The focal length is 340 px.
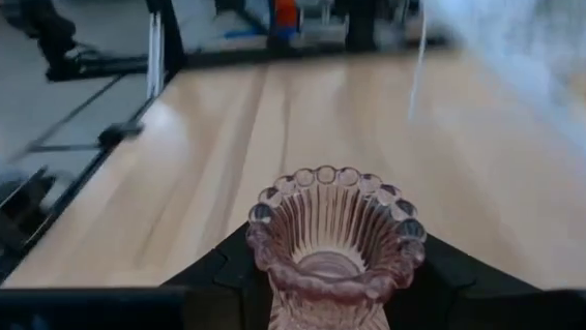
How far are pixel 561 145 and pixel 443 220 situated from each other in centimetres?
18.2

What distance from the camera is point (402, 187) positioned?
1.074ft

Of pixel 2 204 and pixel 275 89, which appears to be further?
pixel 275 89

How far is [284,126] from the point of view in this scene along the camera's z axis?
17.58 inches

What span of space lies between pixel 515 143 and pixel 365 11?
35.2cm

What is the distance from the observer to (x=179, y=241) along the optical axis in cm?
29.9

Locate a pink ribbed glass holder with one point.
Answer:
(337, 247)

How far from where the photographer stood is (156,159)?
0.41 meters

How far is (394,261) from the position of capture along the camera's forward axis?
8.1 centimetres

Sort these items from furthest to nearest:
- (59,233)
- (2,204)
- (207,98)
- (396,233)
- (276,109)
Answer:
(207,98)
(276,109)
(59,233)
(2,204)
(396,233)

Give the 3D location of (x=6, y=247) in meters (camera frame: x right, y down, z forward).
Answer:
(-0.255, 0.074, 0.291)

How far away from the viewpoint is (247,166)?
1.256ft

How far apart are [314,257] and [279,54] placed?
0.58m

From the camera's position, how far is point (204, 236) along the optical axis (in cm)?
30.2

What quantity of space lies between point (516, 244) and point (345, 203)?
0.24 metres

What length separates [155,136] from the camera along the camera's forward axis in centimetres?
46.2

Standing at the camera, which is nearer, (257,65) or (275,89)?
(275,89)

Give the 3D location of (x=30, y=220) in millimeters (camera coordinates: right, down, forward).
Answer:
(-244, 52, 303)
